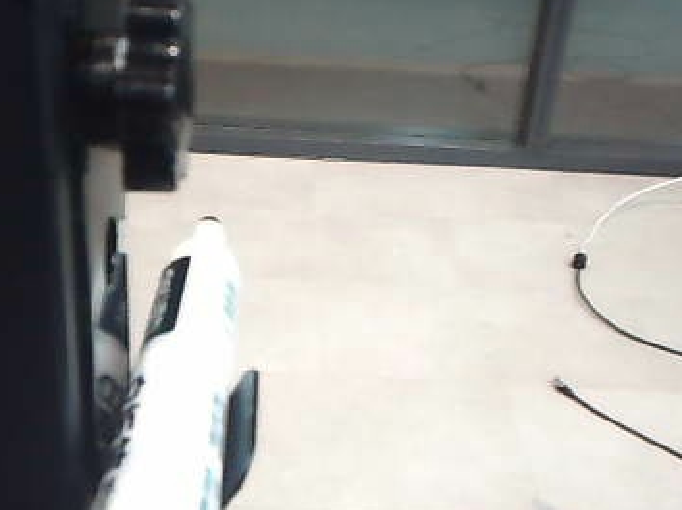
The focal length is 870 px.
point column 280, row 133 z-depth (meters) ... 2.21
range to point column 95, row 376 (meters) ... 0.11
estimated 3D distance, point column 95, row 376 to point column 365, row 99 (meters) ... 2.13
distance from camera to point column 103, row 353 (meters) ... 0.11
camera proximity point column 538, row 77 vs point column 139, row 428 ... point column 139, row 428
measured distance point column 103, row 353 to point column 280, row 133 (meters) ... 2.13
point column 382, row 462 z-depth (meters) ... 1.32
depth at point column 365, row 99 (meters) ... 2.20
